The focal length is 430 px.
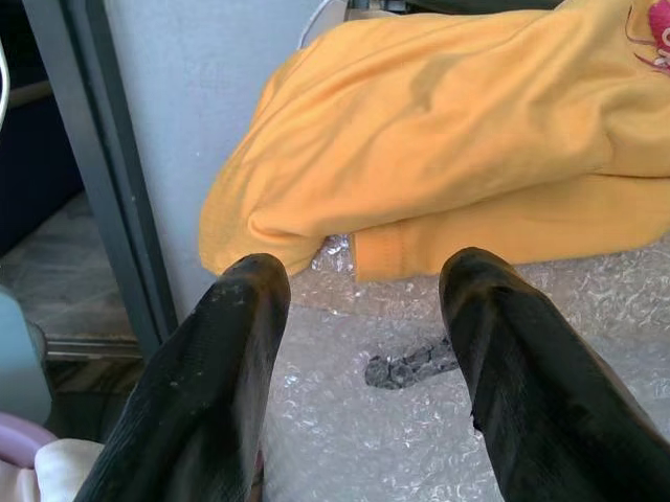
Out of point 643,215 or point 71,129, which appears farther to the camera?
point 71,129

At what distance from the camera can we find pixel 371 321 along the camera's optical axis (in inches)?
7.30

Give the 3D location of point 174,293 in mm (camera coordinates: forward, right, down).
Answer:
(892, -344, 94)

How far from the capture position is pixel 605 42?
6.83 inches

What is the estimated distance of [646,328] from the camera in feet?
0.570

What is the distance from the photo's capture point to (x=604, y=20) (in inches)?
6.78

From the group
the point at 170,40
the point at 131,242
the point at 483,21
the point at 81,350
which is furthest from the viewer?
the point at 81,350

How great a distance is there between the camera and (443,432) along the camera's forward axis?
0.201 metres

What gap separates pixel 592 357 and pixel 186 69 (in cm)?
71.7

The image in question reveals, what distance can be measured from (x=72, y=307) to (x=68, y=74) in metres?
0.838

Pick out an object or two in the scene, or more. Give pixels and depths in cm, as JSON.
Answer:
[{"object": "thick rolled hem", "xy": [272, 225], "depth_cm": 17.9}]

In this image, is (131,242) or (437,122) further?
(131,242)

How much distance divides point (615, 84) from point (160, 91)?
670 millimetres

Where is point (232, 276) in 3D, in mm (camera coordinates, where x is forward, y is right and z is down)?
(83, -21, 6)

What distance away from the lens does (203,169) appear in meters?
0.752

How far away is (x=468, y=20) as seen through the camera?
216 mm

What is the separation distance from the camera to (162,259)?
0.846m

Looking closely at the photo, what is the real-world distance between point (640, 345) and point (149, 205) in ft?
2.552
